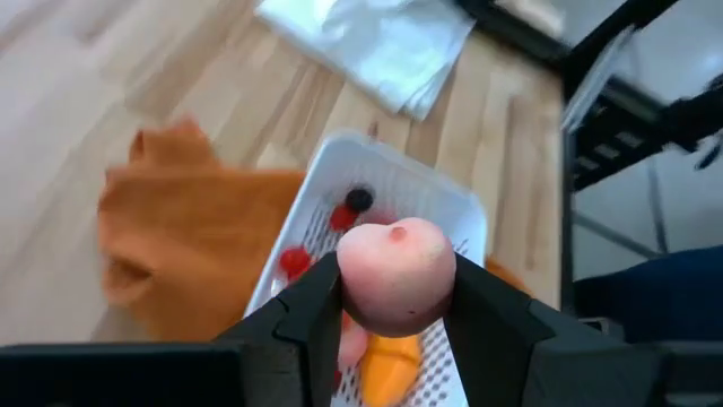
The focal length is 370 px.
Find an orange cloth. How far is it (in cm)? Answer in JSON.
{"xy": [192, 213], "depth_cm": 29.6}
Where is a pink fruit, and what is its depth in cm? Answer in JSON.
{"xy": [398, 265], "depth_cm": 8.9}
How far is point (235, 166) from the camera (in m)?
0.339
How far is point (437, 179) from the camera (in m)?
0.301
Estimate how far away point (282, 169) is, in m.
0.355
